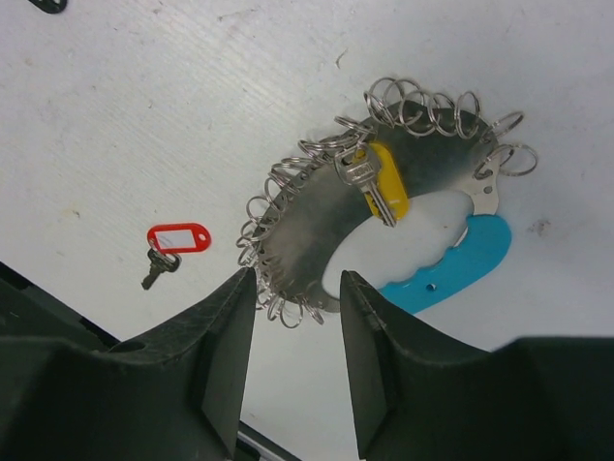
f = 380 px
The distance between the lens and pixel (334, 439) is 14.1 inches.
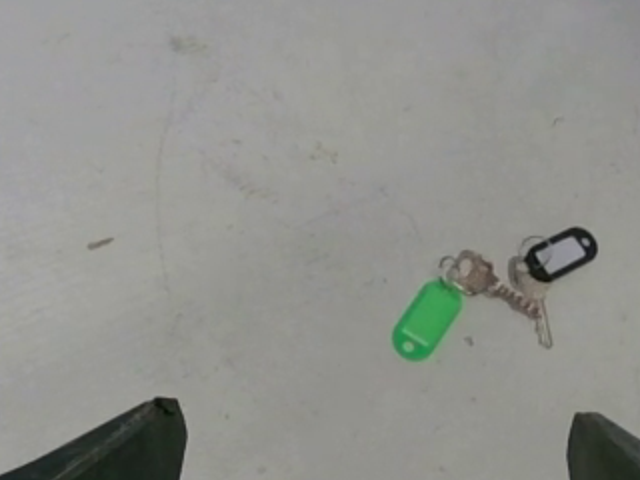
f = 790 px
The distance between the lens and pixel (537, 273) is 16.4 inches.
